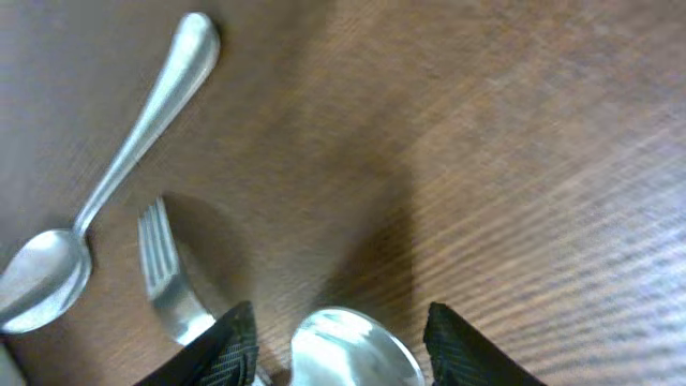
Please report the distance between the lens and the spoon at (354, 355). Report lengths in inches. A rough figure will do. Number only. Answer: 5
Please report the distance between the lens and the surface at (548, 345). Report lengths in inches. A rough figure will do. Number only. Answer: 4
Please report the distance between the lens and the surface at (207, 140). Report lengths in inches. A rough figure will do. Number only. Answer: 5
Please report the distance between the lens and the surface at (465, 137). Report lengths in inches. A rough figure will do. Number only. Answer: 4
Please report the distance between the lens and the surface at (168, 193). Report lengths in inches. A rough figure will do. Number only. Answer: 6
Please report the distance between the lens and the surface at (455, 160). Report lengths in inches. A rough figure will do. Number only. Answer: 4
